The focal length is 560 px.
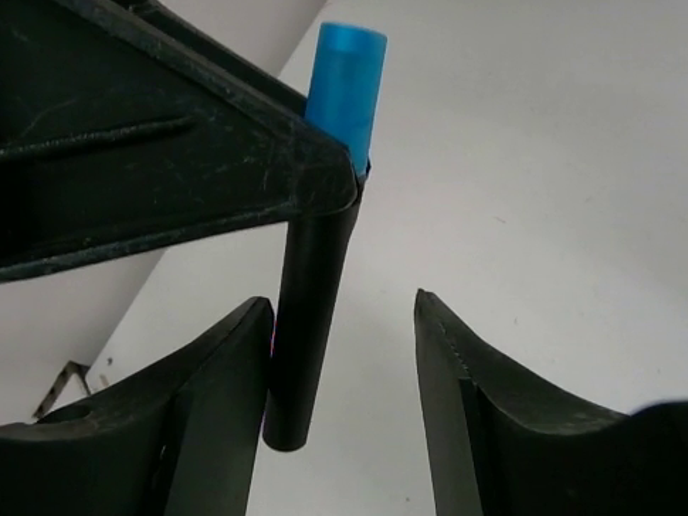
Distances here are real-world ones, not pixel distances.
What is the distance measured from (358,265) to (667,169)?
0.258m

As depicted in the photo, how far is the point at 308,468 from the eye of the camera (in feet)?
1.527

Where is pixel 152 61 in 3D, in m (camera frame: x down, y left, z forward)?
(-0.039, 0.038, 0.111)

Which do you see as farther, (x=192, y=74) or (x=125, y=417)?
(x=192, y=74)

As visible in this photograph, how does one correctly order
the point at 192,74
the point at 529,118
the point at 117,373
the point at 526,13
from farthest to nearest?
the point at 117,373
the point at 526,13
the point at 529,118
the point at 192,74

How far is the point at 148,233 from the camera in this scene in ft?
0.385

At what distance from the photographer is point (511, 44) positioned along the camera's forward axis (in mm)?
483

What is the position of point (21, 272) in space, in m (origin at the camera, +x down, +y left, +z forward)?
(0.003, 0.064, 0.112)

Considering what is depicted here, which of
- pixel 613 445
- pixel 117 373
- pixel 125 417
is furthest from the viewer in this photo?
pixel 117 373

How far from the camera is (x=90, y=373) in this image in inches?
28.99

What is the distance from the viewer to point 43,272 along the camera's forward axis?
0.113 m

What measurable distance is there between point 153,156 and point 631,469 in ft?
0.337

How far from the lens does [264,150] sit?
0.115 metres

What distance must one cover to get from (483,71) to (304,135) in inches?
16.80

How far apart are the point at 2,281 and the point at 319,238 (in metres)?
0.064

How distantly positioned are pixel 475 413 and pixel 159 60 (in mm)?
87

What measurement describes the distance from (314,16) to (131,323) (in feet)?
1.527

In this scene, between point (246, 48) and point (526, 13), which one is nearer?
point (526, 13)

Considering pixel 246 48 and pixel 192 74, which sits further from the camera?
pixel 246 48

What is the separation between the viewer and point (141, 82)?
111 mm

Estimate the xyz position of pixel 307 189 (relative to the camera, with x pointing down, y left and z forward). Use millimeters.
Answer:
(-14, 8, 117)

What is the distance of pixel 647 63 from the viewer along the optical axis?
396mm

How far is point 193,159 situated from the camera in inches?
4.53
